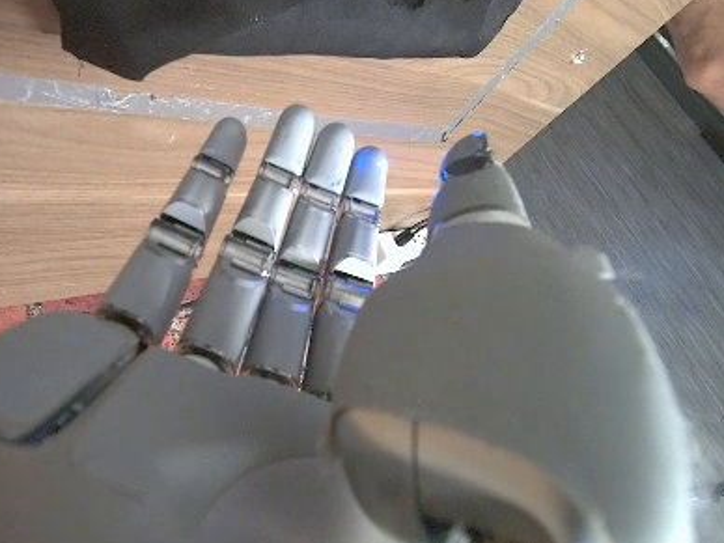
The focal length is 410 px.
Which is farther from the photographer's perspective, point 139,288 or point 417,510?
point 139,288

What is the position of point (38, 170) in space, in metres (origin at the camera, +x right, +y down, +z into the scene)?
(-0.232, -0.067, 0.269)

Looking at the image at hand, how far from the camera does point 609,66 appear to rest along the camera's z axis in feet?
1.92

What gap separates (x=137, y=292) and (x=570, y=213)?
181.6 centimetres

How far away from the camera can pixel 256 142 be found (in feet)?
1.20

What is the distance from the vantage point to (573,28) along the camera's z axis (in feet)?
1.53

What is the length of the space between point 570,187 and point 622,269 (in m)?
0.33

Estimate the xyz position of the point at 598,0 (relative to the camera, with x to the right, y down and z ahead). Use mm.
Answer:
(225, -244, 445)

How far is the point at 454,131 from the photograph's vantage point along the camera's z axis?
0.53m

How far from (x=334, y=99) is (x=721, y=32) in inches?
32.30

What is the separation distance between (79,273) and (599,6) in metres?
0.58

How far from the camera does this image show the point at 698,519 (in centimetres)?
156.5

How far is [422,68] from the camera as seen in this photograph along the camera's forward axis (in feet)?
1.31

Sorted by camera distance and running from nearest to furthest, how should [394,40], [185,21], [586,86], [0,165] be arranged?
[185,21] → [0,165] → [394,40] → [586,86]

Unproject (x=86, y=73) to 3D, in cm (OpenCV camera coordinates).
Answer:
(-16.8, -11.2, 23.3)

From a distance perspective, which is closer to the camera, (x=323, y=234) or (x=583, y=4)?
(x=323, y=234)

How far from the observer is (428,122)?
482mm

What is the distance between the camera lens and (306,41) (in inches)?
10.95

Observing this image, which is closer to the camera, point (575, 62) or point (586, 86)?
point (575, 62)

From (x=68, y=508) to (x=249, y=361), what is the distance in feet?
0.17

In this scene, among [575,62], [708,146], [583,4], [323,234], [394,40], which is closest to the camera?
[323,234]

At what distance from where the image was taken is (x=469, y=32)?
363 mm

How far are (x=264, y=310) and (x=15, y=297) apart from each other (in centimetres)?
42.1
